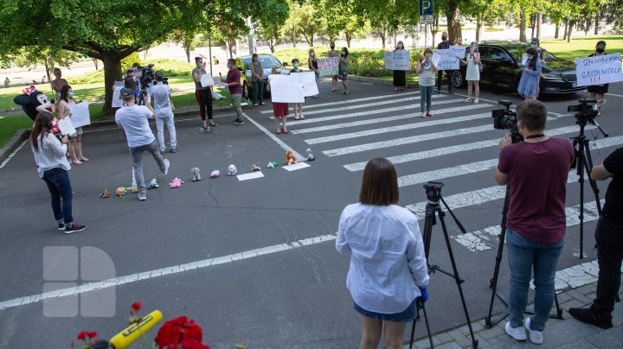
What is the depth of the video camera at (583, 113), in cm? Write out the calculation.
Endpoints: (567, 111), (598, 111)
Physical size ≈ 34.6 cm
Size in pixels = 598 − 567 = 31 px
Focal length ≈ 480 px
Depth = focal length × physical size ÷ size in pixels = 480 × 34.6 ÷ 31 = 535.7 cm
